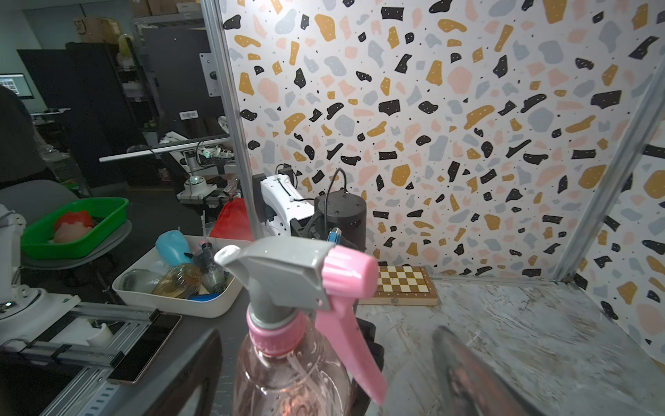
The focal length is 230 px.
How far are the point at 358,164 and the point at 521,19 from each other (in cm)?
47.3

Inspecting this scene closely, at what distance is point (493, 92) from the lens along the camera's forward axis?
587 millimetres

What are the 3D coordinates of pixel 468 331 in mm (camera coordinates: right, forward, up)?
(361, 596, -298)

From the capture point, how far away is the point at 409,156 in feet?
2.230

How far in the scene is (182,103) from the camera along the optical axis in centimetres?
72.9

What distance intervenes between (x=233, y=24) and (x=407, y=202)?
2.161 ft

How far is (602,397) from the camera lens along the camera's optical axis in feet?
1.535

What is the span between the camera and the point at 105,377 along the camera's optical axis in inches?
20.98

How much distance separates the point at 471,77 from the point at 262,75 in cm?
53.6

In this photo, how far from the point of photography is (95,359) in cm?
55.5

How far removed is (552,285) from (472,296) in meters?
0.259

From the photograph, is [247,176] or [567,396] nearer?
[567,396]

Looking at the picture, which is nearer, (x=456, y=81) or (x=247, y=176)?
(x=456, y=81)

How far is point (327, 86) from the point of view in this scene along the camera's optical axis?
0.627 metres

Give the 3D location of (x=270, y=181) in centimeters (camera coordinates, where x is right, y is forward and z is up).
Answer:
(-12.0, 49.0, 5.0)

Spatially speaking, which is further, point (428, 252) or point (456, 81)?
point (428, 252)

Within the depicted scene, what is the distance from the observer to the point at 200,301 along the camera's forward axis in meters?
0.613

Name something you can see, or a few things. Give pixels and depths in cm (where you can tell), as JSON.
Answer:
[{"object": "white bin", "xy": [180, 306], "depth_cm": 63.7}, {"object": "green tray", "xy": [71, 249], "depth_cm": 93.4}, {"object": "lit monitor", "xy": [16, 86]}]
